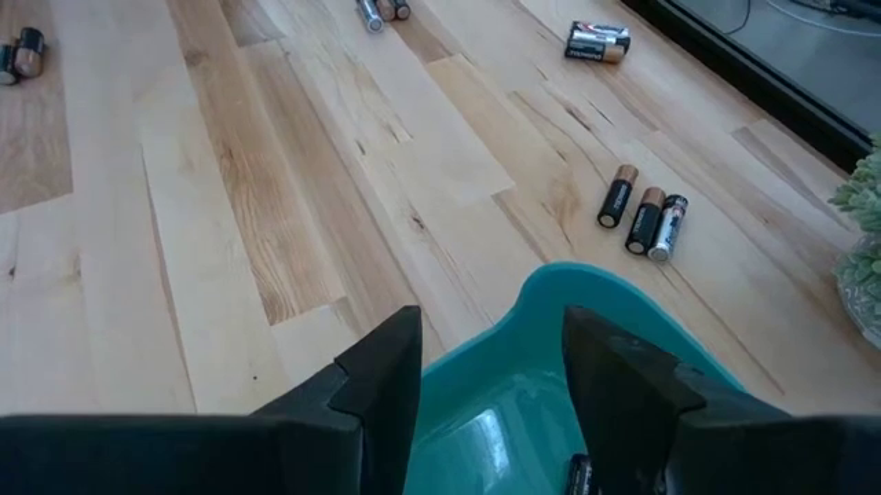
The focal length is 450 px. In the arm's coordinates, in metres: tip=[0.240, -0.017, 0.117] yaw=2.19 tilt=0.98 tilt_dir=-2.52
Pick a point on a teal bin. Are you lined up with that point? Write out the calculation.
Teal bin: pixel (497, 439)
Spot straight below the gripper: (469, 440)
Gap right in the picture ≈ 0.013 m
Gap up in the picture ≈ 0.002 m
Picture right, in the arm's axes = (cos(yaw), sin(yaw)) = (cos(2.19), sin(2.19)) = (-0.580, 0.814)
Picture up, in the arm's axes = (-sin(yaw), cos(yaw)) = (-0.814, -0.580)
Move = gap right * picture right + gap up * picture up = 0.013 * (-0.580, 0.814) + 0.002 * (-0.814, -0.580) = (-0.009, 0.009) m
Goal = tip + move = (0.240, -0.017) + (-0.009, 0.009) = (0.231, -0.008) m
Length of the move = sqrt((-0.009)^2 + 0.009^2) = 0.013 m
Lined up (within 0.02 m)? 0.013 < 0.02, so yes
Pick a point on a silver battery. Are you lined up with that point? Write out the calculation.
Silver battery: pixel (375, 28)
Spot straight below the gripper: (469, 440)
Gap right in the picture ≈ -0.076 m
Gap up in the picture ≈ 0.336 m
Picture right, in the arm's axes = (cos(yaw), sin(yaw)) = (cos(2.19), sin(2.19)) = (-0.580, 0.814)
Picture up, in the arm's axes = (-sin(yaw), cos(yaw)) = (-0.814, -0.580)
Move = gap right * picture right + gap up * picture up = -0.076 * (-0.580, 0.814) + 0.336 * (-0.814, -0.580) = (-0.229, -0.257) m
Goal = tip + move = (0.240, -0.017) + (-0.229, -0.257) = (0.011, -0.274) m
Length of the move = sqrt((-0.229)^2 + (-0.257)^2) = 0.344 m
Lined up (within 0.02 m)? 0.344 >= 0.02, so no
